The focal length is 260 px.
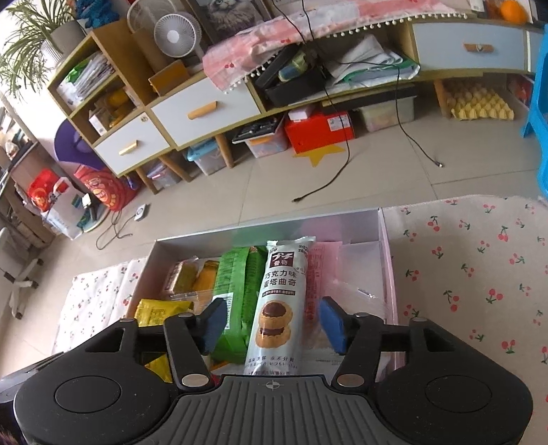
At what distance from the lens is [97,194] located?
1.24 metres

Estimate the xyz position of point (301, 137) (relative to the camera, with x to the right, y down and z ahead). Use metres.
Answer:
(0.096, -0.300, 0.892)

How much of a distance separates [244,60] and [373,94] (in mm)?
412

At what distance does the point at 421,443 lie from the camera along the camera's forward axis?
3.0 centimetres

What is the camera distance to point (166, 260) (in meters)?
0.29

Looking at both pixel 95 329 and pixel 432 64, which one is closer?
pixel 95 329

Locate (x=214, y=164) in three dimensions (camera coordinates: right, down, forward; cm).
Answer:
(-24.8, -24.4, 107.7)

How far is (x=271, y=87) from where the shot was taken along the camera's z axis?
76.1 cm

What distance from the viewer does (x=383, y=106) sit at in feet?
2.57

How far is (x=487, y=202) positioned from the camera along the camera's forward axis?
8.32 inches

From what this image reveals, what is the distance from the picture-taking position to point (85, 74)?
2.253 feet

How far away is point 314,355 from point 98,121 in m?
1.19

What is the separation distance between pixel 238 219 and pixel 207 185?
0.30 metres

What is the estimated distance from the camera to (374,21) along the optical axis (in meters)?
0.55

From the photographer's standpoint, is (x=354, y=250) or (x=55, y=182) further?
(x=55, y=182)

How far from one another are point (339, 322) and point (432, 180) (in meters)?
0.71

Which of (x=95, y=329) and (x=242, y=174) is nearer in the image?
(x=95, y=329)

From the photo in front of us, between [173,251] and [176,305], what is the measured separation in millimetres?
97

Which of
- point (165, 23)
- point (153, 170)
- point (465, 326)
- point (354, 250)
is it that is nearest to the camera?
point (465, 326)

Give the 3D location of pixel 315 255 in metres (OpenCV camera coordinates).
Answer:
(0.035, 0.027, 0.221)

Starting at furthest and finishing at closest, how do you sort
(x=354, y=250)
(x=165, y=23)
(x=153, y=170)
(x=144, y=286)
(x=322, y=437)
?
(x=153, y=170), (x=165, y=23), (x=144, y=286), (x=354, y=250), (x=322, y=437)

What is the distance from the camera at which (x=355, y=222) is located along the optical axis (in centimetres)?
22.3

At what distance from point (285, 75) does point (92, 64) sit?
0.71 metres
